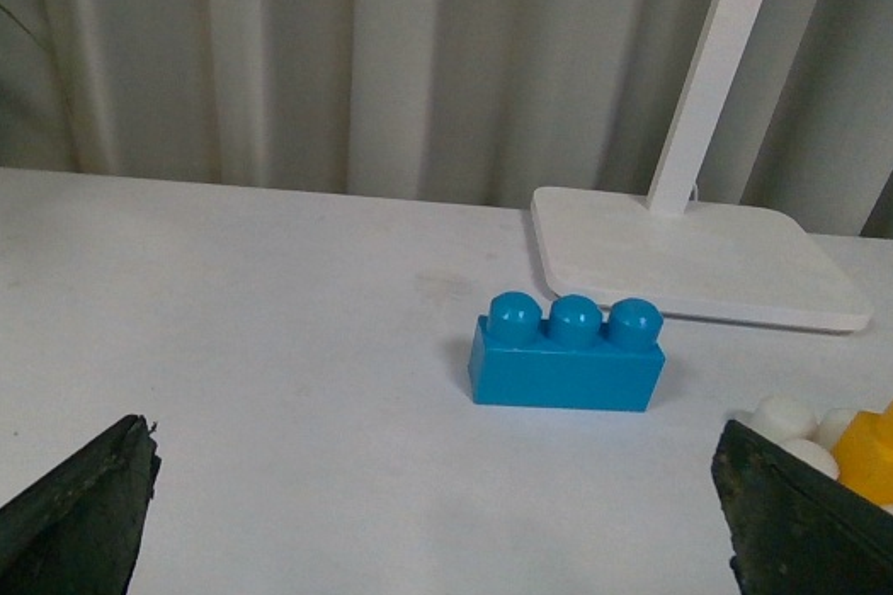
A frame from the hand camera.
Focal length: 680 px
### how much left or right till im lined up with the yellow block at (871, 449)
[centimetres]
The off-center distance of the yellow block at (871, 449) from the gripper centerline is 21.6 cm right.

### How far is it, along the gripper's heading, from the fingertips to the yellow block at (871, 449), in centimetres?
The axial distance from the jaws to the yellow block at (871, 449) is 15.0 cm.

